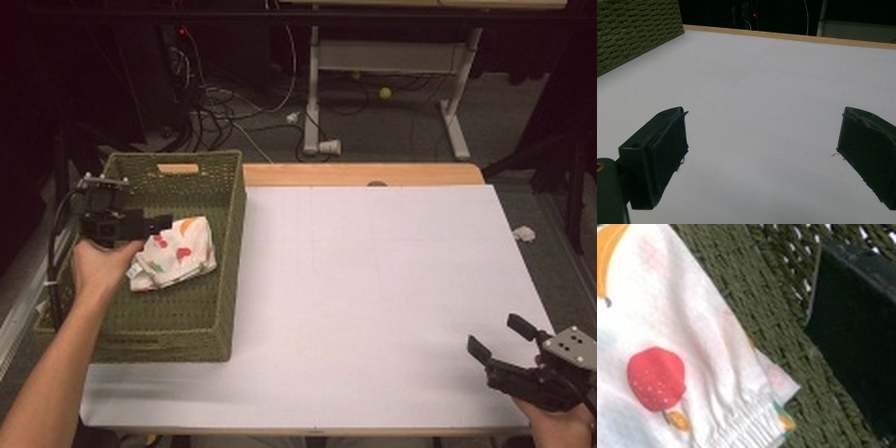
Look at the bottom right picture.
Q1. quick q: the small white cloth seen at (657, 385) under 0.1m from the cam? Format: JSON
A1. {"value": false}

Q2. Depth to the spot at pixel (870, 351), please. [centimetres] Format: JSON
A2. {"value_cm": 9.5}

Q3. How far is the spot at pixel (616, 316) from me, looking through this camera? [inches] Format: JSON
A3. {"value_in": 8.1}

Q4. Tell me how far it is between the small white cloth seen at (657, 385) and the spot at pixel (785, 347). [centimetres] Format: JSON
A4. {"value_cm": 8.5}

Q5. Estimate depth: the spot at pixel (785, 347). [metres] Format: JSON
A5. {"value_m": 0.254}

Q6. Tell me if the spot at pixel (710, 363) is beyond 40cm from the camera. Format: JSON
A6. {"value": false}

